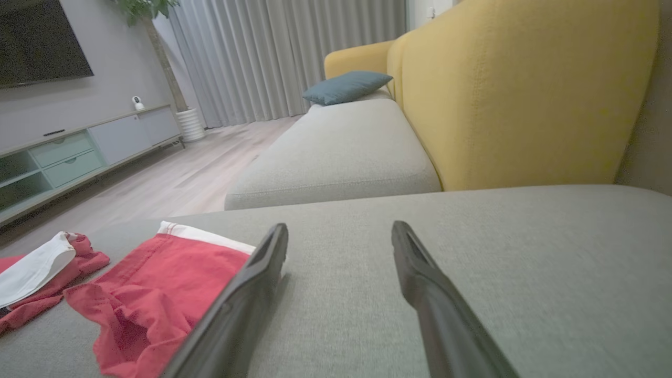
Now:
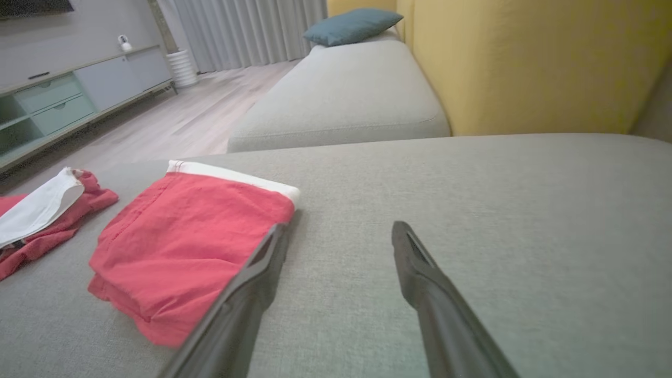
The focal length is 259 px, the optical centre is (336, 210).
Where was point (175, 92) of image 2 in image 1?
[183, 146]
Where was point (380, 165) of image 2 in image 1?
[367, 225]
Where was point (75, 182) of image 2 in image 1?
[68, 247]
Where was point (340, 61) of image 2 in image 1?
[335, 119]
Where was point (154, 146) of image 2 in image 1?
[157, 198]
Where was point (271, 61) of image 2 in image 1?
[274, 117]
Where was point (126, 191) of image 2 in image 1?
[118, 253]
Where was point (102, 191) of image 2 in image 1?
[94, 254]
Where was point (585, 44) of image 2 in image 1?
[558, 103]
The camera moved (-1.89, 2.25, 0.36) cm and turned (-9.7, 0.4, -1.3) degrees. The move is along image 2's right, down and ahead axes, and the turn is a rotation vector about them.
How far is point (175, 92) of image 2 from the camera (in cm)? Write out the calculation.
In image 1: (183, 146)
Lens distortion: small
Without the rotation = (183, 146) rotated by (9.7, -0.4, 1.3) degrees = (173, 93)
Disparity in x = 173 - 175 = -2 px, too small to triangulate
Estimated depth ≈ 282.4 cm
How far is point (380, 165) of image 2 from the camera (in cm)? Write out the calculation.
In image 1: (367, 225)
Lens distortion: small
Without the rotation = (367, 225) rotated by (9.7, -0.4, 1.3) degrees = (365, 182)
Disparity in y = 182 - 165 = 17 px
Pixels from centre = 182 - 210 = -28 px
Depth = (focal length × move down - pixels from centre × move ahead) / disparity = (259 × 2.25 - (-28) × 0.36) / 17 = (582.75 - (-10.08)) / 17 = 592.83 / 17 = 34.9 cm
